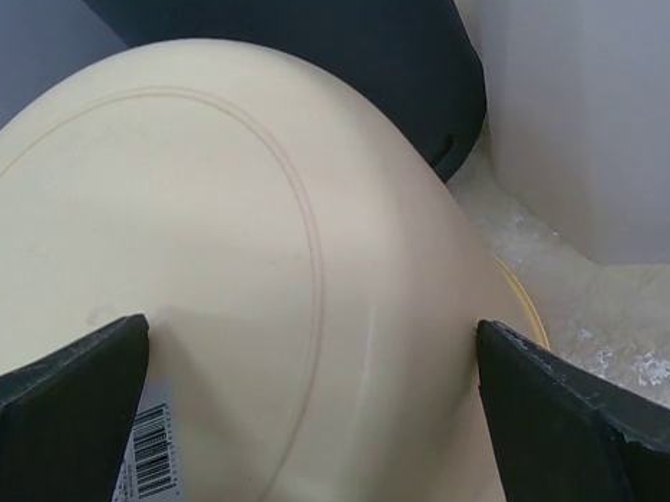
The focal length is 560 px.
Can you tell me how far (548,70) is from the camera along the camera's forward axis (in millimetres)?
219

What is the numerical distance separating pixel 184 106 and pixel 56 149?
4.8cm

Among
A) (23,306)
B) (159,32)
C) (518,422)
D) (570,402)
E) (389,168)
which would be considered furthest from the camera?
(159,32)

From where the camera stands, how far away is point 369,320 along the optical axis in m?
0.12

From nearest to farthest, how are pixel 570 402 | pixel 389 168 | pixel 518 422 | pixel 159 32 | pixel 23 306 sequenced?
1. pixel 570 402
2. pixel 518 422
3. pixel 389 168
4. pixel 23 306
5. pixel 159 32

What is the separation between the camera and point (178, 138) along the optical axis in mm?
156

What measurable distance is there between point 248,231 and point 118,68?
0.08 metres

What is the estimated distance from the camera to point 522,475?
0.371 ft

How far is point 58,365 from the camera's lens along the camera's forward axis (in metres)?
0.11

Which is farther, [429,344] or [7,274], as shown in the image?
[7,274]

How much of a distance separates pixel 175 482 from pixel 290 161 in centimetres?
8.2

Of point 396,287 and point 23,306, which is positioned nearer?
point 396,287

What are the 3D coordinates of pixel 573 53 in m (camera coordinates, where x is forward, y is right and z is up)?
(0.199, 0.086, 0.071)

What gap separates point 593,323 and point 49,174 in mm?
297

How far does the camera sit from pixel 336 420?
122mm

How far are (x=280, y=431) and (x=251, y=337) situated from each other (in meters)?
0.02

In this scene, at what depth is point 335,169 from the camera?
137mm

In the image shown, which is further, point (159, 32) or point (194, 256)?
point (159, 32)

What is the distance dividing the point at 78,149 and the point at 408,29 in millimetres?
183

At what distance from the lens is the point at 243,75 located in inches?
6.14

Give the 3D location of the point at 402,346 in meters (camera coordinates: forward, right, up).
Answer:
(0.125, 0.015, -0.021)

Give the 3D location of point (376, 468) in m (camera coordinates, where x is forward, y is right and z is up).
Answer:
(0.123, 0.009, -0.047)

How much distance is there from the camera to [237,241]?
141 millimetres
